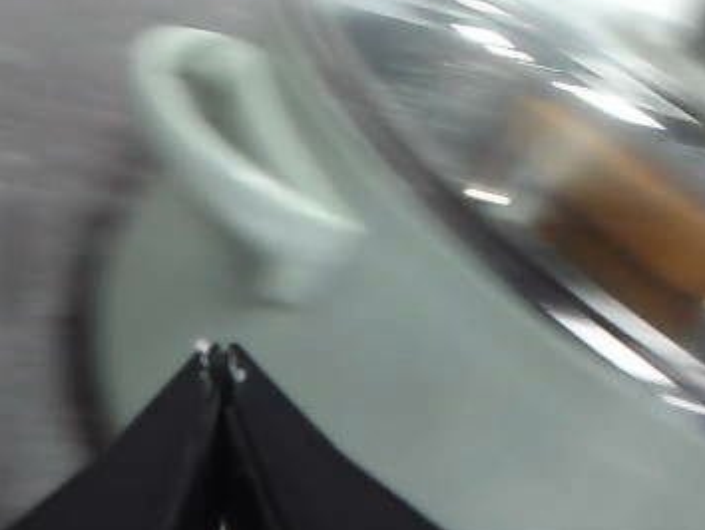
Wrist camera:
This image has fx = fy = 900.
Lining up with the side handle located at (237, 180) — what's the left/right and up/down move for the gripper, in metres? Shift it 0.004 m right and 0.011 m up.
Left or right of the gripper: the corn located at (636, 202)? Right!
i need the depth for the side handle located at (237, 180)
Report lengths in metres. Looks like 0.180 m.
